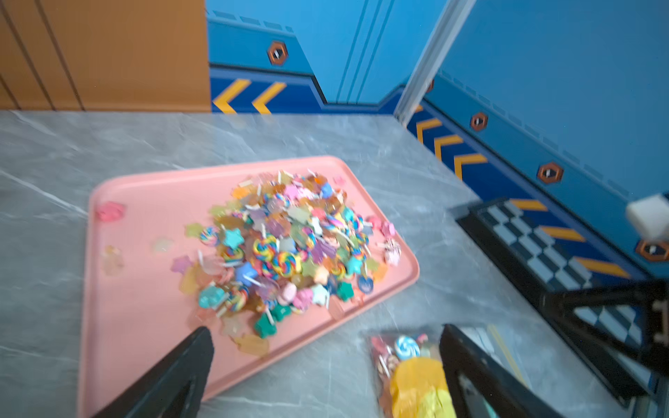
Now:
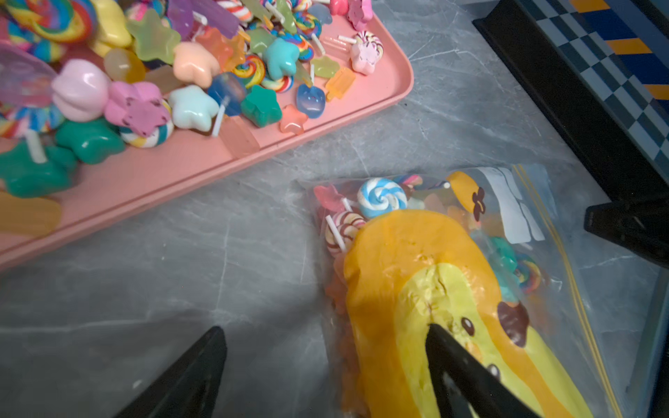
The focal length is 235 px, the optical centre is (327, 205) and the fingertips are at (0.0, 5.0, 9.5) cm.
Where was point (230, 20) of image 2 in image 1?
[333, 250]
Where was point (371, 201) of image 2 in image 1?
[401, 349]
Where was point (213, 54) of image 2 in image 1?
[327, 269]
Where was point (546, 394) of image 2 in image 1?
out of view
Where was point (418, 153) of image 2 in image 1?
[425, 314]
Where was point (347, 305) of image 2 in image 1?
[392, 411]
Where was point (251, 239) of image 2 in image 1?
[341, 365]
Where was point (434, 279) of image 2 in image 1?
[435, 398]
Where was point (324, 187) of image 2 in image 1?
[376, 338]
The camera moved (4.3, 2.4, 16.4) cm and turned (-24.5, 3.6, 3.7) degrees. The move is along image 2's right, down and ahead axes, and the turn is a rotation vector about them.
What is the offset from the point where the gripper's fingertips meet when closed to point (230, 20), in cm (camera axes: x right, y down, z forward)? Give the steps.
In image 1: (333, 250)
Lens distortion: small, but non-square pixels can throw off triangulation
Depth: about 13.5 cm
Right of the camera: about -5.6 cm
Down from the camera: about -10.0 cm
Offset = (right, down, depth) - fingertips = (-5.6, -10.0, 13.5) - (0.0, 5.0, 9.5) = (-5.6, -15.0, 4.0) cm
Is that point where the fingertips would close? no
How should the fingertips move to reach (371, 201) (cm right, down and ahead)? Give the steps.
In image 1: (401, 349)
Lens distortion: small, but non-square pixels can throw off triangulation
Depth: about 12.2 cm
Right of the camera = (x - centre x) * depth / focal length = (371 - 327) * 12.2 / 235 = 2.3 cm
Down from the camera = (y - centre y) * depth / focal length = (201 - 205) * 12.2 / 235 = -0.2 cm
Offset = (right, down, depth) - fingertips = (2.3, -0.2, 12.2) - (0.0, 5.0, 9.5) = (2.3, -5.2, 2.7) cm
Is that point where the fingertips would close? no
